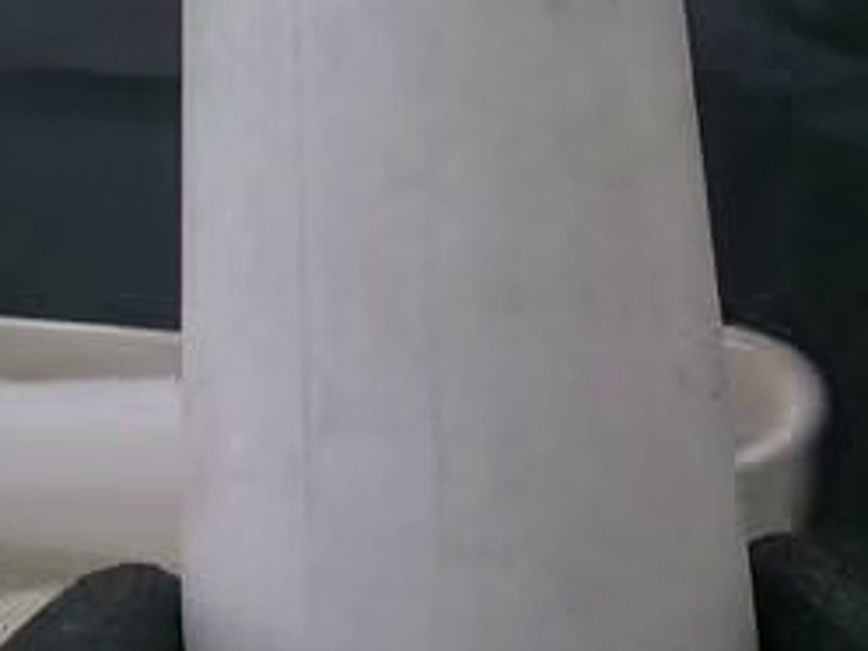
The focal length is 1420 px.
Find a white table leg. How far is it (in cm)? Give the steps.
Location: (449, 320)
Edges: (190, 462), (729, 462)
Apparent size = 729 - 190 = 539 px
Physical size ~ 3.2 cm
Distance = focal length * physical size / apparent size = 1420 * 3.2 / 539 = 8.4 cm
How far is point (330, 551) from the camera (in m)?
0.078
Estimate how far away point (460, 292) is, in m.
0.079
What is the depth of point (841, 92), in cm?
46.8
